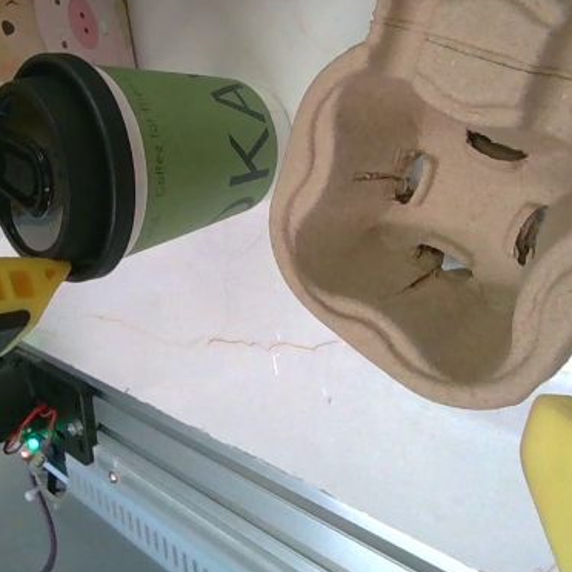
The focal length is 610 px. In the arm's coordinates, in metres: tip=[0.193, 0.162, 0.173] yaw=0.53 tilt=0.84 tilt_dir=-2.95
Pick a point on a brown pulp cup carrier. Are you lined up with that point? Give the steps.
Brown pulp cup carrier: pixel (457, 209)
Where the gripper would land if lowered vertically: (520, 265)
Gap right in the picture: about -0.035 m
Gap up in the picture: about 0.005 m
Picture right, in the arm's axes = (cos(yaw), sin(yaw)) = (cos(0.53), sin(0.53)) = (0.863, 0.506)
Picture up, in the arm's axes = (-sin(yaw), cos(yaw)) = (-0.506, 0.863)
Move = gap right * picture right + gap up * picture up = -0.035 * (0.863, 0.506) + 0.005 * (-0.506, 0.863) = (-0.033, -0.013) m
New position = tip + move = (0.193, 0.162) + (-0.033, -0.013) = (0.160, 0.149) m
Length of the move = sqrt((-0.033)^2 + (-0.013)^2) = 0.035 m
Lined up (within 0.02 m)? 0.035 >= 0.02, so no
